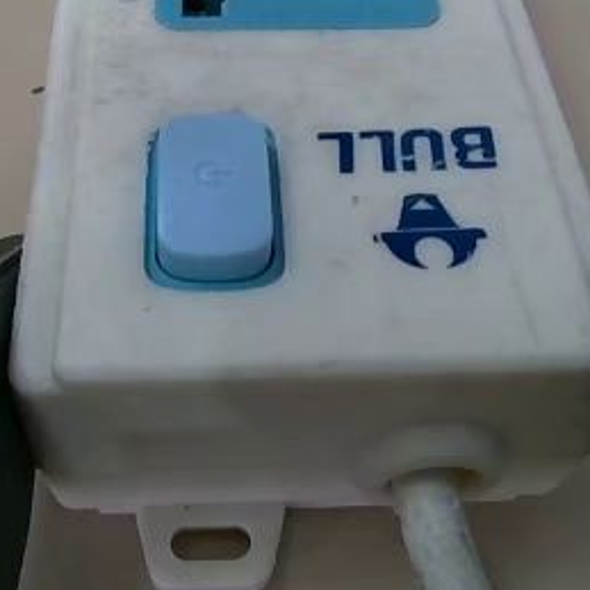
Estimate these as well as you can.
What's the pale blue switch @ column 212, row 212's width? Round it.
Best guess: 1 centimeter.
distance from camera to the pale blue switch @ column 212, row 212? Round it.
Close to 8 centimeters.
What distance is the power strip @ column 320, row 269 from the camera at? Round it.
8 centimeters.
